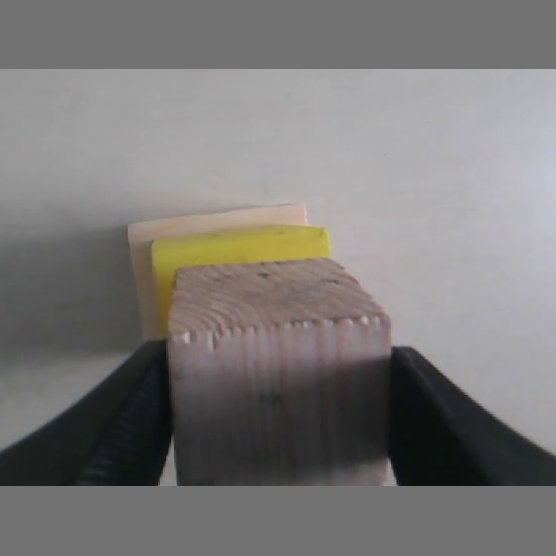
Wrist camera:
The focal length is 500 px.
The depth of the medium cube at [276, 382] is 4 inches.
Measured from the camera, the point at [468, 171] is 13 inches away.
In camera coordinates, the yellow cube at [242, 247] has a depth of 6 inches.
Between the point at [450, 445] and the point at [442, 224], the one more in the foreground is the point at [450, 445].
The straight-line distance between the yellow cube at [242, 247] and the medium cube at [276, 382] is 3 inches.
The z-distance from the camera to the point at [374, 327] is 4 inches.
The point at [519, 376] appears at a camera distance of 14 inches.
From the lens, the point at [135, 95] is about 11 inches away.
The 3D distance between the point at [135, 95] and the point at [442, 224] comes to 8 inches.
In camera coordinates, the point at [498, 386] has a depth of 14 inches.
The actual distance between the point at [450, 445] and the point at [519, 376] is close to 13 inches.
